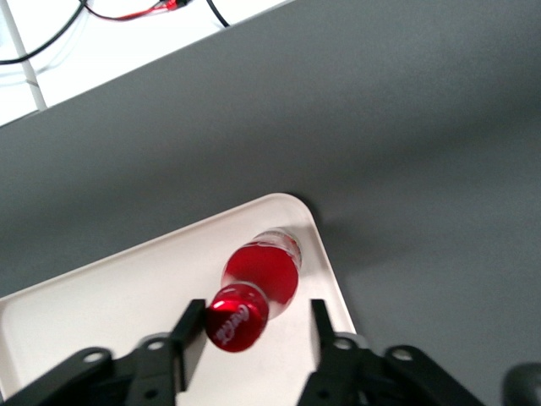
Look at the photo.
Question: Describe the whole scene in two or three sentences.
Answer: A small clear bottle with a red label and red cap is on a pale beige tray with rounded corners, with two black gripper fingers reaching in from the bottom edge. The tray rests on a plain dark grey surface. At the top left there is a bright white area with black and red cables.

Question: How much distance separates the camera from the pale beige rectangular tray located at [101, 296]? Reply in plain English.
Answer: Depth: 0.337 m.

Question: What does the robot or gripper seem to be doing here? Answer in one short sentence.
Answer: The gripper seems to be picking up a red-capped bottle from a tray or placing it there.

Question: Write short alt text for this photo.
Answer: Black gripper at a red-capped bottle on a beige tray

